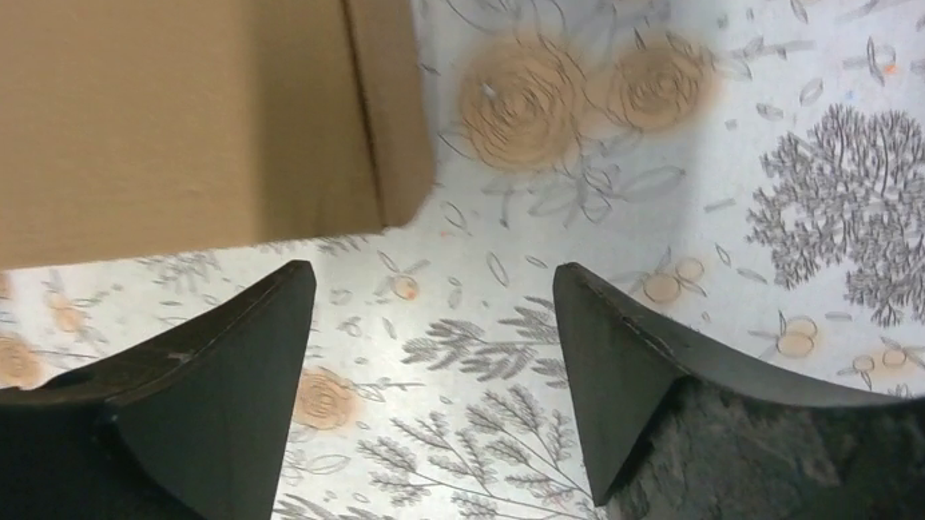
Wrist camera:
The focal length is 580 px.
the box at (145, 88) distance (gripper tips) (m)	0.09
